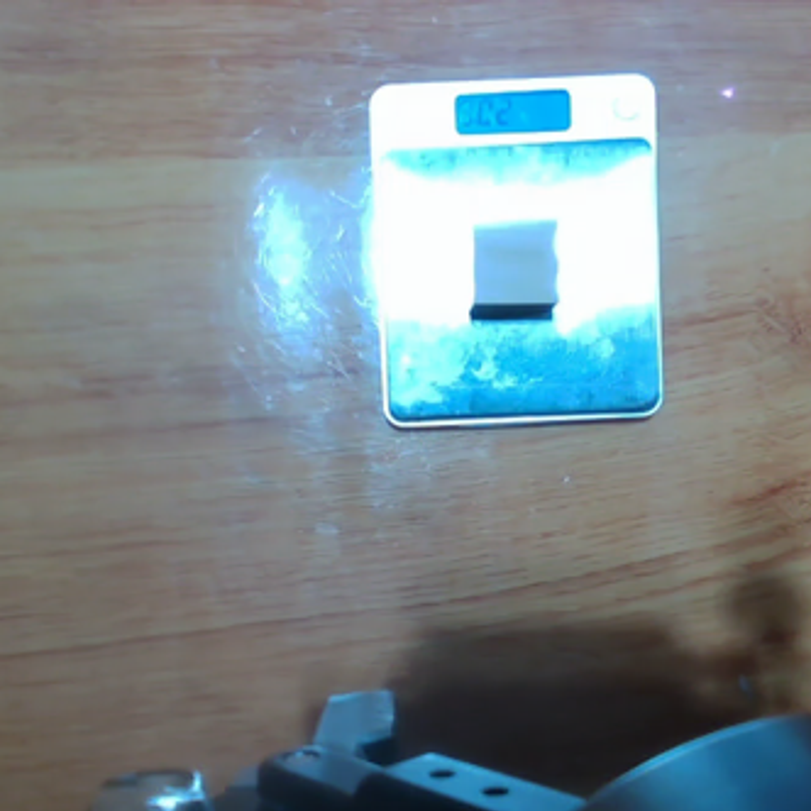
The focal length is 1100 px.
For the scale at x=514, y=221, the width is 0.11 meters.
